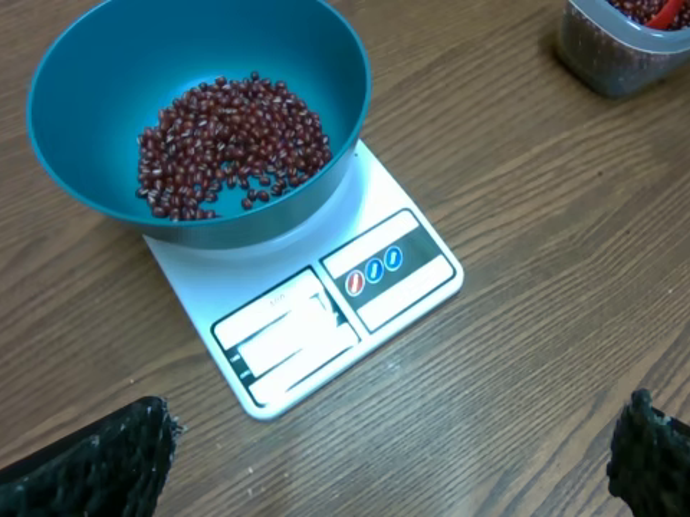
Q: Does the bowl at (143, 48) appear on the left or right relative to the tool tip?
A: Looks like left.
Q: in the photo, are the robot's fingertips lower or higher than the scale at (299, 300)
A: In the photo, the robot's fingertips appear lower than the scale at (299, 300).
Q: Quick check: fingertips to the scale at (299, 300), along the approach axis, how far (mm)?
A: 165mm forward.
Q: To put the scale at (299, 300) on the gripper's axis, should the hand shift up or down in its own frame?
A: You'd move down.
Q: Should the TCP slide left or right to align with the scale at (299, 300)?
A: The scale at (299, 300)? left.
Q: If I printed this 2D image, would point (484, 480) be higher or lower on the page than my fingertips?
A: In the 2D image, point (484, 480) appears lower than the fingertips.
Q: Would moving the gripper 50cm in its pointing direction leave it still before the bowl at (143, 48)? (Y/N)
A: N
